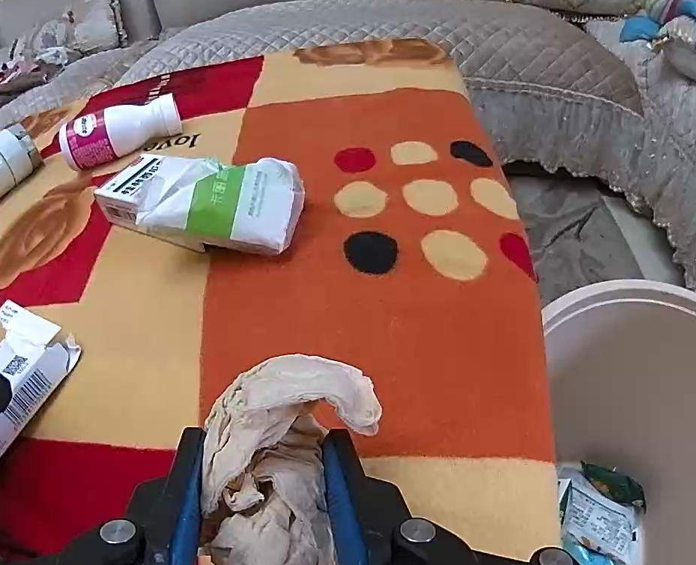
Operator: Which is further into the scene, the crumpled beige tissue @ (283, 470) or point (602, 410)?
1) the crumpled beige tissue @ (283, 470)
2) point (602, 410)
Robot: 2) point (602, 410)
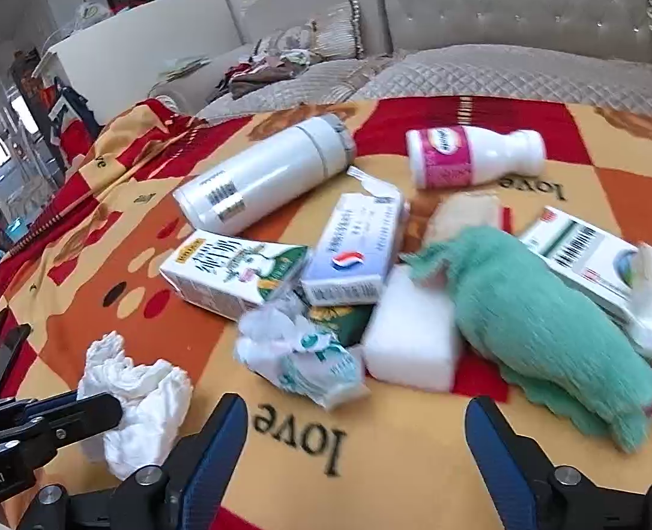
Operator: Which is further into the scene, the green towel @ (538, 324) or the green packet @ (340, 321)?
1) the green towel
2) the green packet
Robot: 2) the green packet
